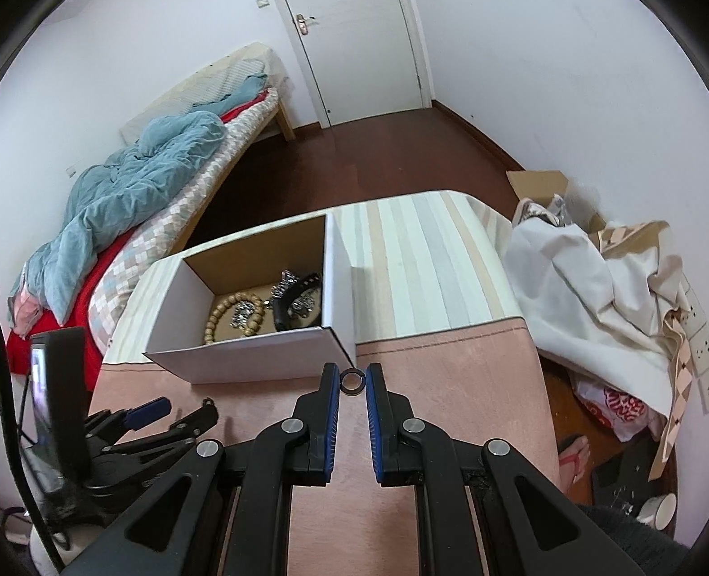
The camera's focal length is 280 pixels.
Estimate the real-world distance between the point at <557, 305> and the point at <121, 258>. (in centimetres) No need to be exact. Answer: 98 centimetres
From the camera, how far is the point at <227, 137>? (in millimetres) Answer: 963 millimetres
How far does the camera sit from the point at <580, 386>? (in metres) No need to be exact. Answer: 0.44 metres
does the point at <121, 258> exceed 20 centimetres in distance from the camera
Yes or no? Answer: Yes
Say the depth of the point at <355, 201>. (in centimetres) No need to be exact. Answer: 118 centimetres
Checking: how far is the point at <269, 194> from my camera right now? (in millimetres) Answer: 1443 millimetres
